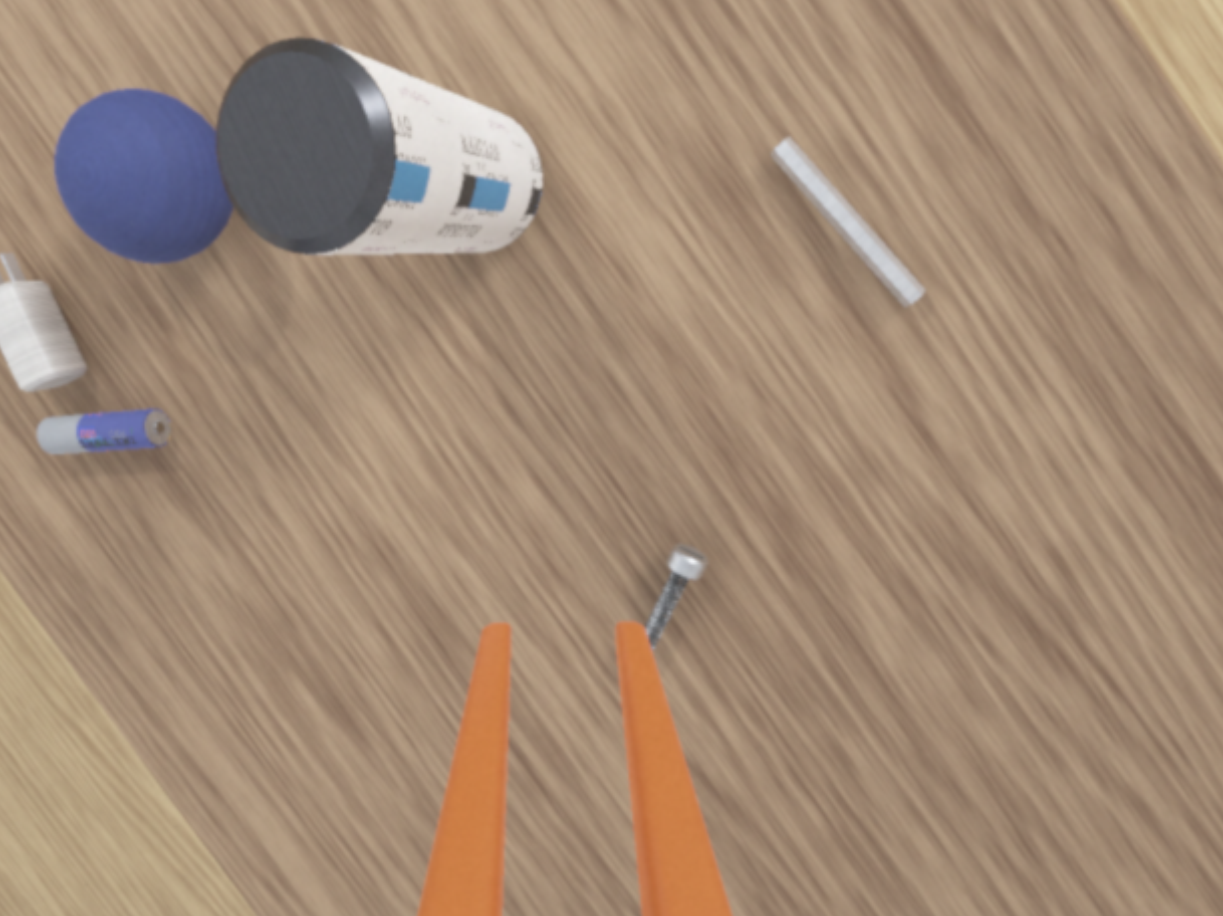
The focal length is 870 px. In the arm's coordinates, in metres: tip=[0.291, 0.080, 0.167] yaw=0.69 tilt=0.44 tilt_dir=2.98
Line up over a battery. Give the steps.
Battery: at (105, 430)
Going straight down, the gripper lands at: (710, 413)
Offset right in the image ≈ -0.280 m
Offset up in the image ≈ -0.018 m
Image right, in the arm's axes = (cos(yaw), sin(yaw)) = (cos(0.69), sin(0.69)) = (0.771, 0.637)
Image up, in the arm's axes = (-sin(yaw), cos(yaw)) = (-0.637, 0.771)
Move = offset right × image right + offset up × image up = -0.280 × (0.771, 0.637) + (-0.018) × (-0.637, 0.771) = (-0.204, -0.192) m
Goal = tip + move = (0.291, 0.080) + (-0.204, -0.192) = (0.087, -0.112) m
Distance to move = √((-0.204)² + (-0.192)²) = 0.280 m
Lined up before moving (within 0.02 m)? 0.280 ≥ 0.02, so no
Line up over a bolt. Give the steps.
Bolt: at (673, 589)
Going straight down, the gripper lands at: (710, 413)
Offset right in the image ≈ -0.010 m
Offset up in the image ≈ -0.071 m
Image right, in the arm's axes = (cos(yaw), sin(yaw)) = (cos(0.69), sin(0.69)) = (0.771, 0.637)
Image up, in the arm's axes = (-sin(yaw), cos(yaw)) = (-0.637, 0.771)
Move = offset right × image right + offset up × image up = -0.010 × (0.771, 0.637) + (-0.071) × (-0.637, 0.771) = (0.038, -0.061) m
Goal = tip + move = (0.291, 0.080) + (0.038, -0.061) = (0.329, 0.019) m
Distance to move = √(0.038² + (-0.061)²) = 0.072 m
Lined up before moving (within 0.02 m)? 0.072 ≥ 0.02, so no
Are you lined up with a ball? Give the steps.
Ball: at (141, 175)
Going straight down, the gripper lands at: (710, 413)
Offset right in the image ≈ -0.205 m
Offset up in the image ≈ 0.090 m
Image right, in the arm's axes = (cos(yaw), sin(yaw)) = (cos(0.69), sin(0.69)) = (0.771, 0.637)
Image up, in the arm's axes = (-sin(yaw), cos(yaw)) = (-0.637, 0.771)
Move = offset right × image right + offset up × image up = -0.205 × (0.771, 0.637) + 0.090 × (-0.637, 0.771) = (-0.215, -0.061) m
Goal = tip + move = (0.291, 0.080) + (-0.215, -0.061) = (0.076, 0.019) m
Distance to move = √((-0.215)² + (-0.061)²) = 0.223 m
Lined up (within 0.02 m)? 0.223 ≥ 0.02, so no
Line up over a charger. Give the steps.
Charger: at (31, 330)
Going straight down, the gripper lands at: (710, 413)
Offset right in the image ≈ -0.308 m
Offset up in the image ≈ 0.029 m
Image right, in the arm's axes = (cos(yaw), sin(yaw)) = (cos(0.69), sin(0.69)) = (0.771, 0.637)
Image up, in the arm's axes = (-sin(yaw), cos(yaw)) = (-0.637, 0.771)
Move = offset right × image right + offset up × image up = -0.308 × (0.771, 0.637) + 0.029 × (-0.637, 0.771) = (-0.256, -0.174) m
Goal = tip + move = (0.291, 0.080) + (-0.256, -0.174) = (0.035, -0.094) m
Distance to move = √((-0.256)² + (-0.174)²) = 0.310 m
Lined up before moving (within 0.02 m)? 0.310 ≥ 0.02, so no
